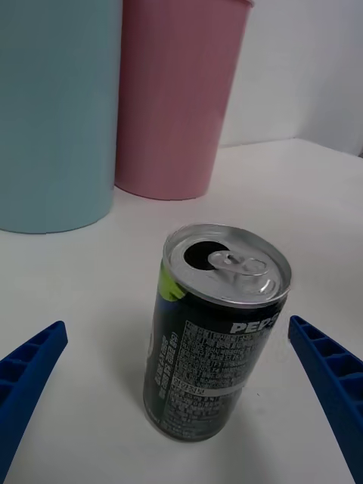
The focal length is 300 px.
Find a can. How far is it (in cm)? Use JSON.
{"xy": [214, 333], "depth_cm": 10.9}
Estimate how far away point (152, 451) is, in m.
0.149
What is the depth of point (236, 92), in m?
0.584
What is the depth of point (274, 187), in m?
0.491
